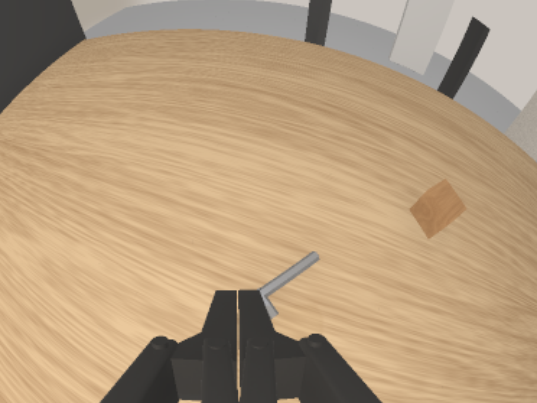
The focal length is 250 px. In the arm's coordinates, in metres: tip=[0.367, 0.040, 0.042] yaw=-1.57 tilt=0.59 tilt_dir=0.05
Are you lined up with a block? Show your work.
Block: pixel (438, 208)
Spot straight below the gripper: (241, 321)
Offset right in the picture ≈ 0.184 m
Offset up in the picture ≈ 0.078 m
Picture right, in the arm's axes = (cos(yaw), sin(yaw)) = (cos(-1.57), sin(-1.57)) = (0.001, -1.000)
Picture up, in the arm's axes = (-sin(yaw), cos(yaw)) = (1.000, 0.001)
Move = offset right × picture right + offset up × picture up = 0.184 × (0.001, -1.000) + 0.078 × (1.000, 0.001) = (0.078, -0.184) m
Goal = tip + move = (0.367, 0.040) + (0.078, -0.184) = (0.445, -0.144) m
Distance to move = √(0.078² + (-0.184)²) = 0.200 m
Lined up (within 0.02 m)? 0.200 ≥ 0.02, so no
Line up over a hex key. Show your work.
Hex key: pixel (285, 280)
Spot straight below the gripper: (241, 321)
Offset right in the picture ≈ 0.034 m
Offset up in the picture ≈ 0.029 m
Picture right, in the arm's axes = (cos(yaw), sin(yaw)) = (cos(-1.57), sin(-1.57)) = (0.001, -1.000)
Picture up, in the arm's axes = (-sin(yaw), cos(yaw)) = (1.000, 0.001)
Move = offset right × picture right + offset up × picture up = 0.034 × (0.001, -1.000) + 0.029 × (1.000, 0.001) = (0.029, -0.034) m
Goal = tip + move = (0.367, 0.040) + (0.029, -0.034) = (0.396, 0.006) m
Distance to move = √(0.029² + (-0.034)²) = 0.045 m
Lined up before moving (within 0.02 m)? 0.045 ≥ 0.02, so no
